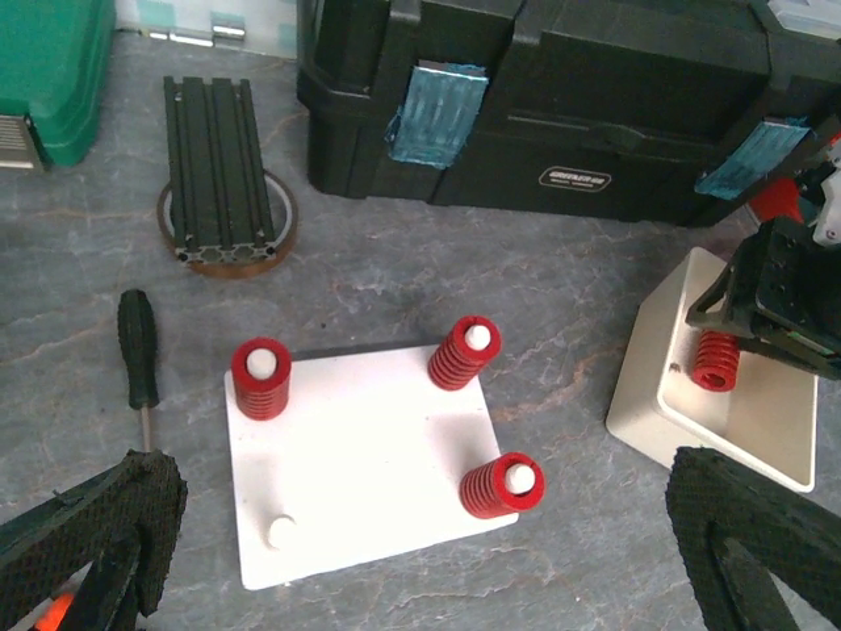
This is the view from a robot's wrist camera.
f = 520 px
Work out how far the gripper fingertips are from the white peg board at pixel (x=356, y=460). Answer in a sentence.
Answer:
The gap is 21.7 cm.
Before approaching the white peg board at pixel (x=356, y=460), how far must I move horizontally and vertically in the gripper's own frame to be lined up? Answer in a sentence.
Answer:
Shift 5.7 cm left and 12.6 cm down.
